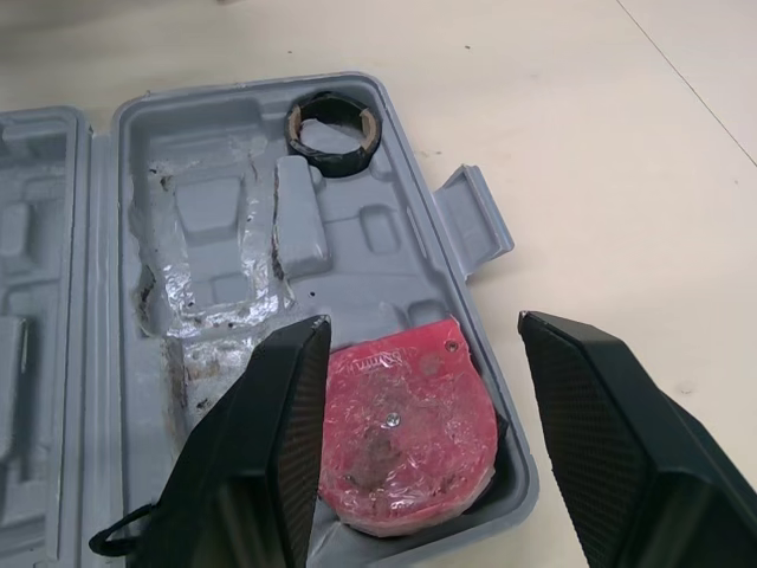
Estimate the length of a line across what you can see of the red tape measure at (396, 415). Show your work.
Real span ≈ 5.7 cm
Edges: (375, 341), (427, 525)
Apparent span = √((427 - 375)² + (525 - 341)²) = 191 px
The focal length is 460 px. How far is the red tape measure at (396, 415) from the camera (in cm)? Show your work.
Depth = focal length × real span / apparent span = 460 × 5.7 / 191 = 13.7 cm
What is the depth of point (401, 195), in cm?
19.3
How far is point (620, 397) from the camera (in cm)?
6.5
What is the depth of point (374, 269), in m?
0.179
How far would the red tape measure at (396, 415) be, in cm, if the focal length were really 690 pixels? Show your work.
Depth = focal length × real span / apparent span = 690 × 5.7 / 191 = 20.6 cm
